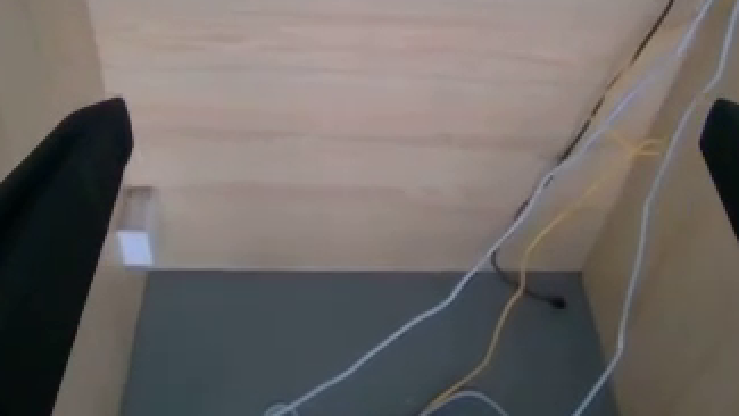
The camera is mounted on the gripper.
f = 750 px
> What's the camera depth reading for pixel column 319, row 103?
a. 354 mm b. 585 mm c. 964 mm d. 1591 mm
c
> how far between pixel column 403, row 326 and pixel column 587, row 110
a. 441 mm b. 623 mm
a
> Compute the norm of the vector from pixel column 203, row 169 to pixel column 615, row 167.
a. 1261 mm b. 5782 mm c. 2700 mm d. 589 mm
d
